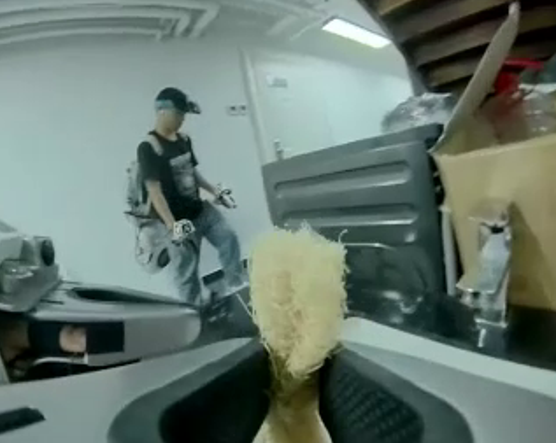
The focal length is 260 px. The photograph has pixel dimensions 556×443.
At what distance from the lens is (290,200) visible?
0.764m

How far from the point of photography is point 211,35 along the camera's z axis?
2.125m

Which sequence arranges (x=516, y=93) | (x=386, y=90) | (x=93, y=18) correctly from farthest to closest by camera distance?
(x=386, y=90)
(x=93, y=18)
(x=516, y=93)

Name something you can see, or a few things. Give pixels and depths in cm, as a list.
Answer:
- yellow sponge (295, 296): 9.2 cm

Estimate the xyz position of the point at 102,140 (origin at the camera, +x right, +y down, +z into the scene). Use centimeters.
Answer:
(-133.4, -60.1, 177.9)

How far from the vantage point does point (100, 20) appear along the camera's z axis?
1.520 m

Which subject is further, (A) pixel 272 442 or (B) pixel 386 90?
(B) pixel 386 90

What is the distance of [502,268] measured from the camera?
0.755ft

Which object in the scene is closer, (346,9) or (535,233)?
(535,233)

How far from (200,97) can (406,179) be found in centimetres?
212.0

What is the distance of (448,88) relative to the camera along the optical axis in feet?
5.780

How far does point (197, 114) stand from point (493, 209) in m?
2.270

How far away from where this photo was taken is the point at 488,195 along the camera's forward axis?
295mm

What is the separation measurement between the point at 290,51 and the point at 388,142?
2631 mm

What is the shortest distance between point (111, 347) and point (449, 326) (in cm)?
39.6

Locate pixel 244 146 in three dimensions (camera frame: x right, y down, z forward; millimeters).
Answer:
(-307, -685, 2356)

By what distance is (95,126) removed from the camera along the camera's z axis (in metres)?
1.745

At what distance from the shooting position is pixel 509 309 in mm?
295
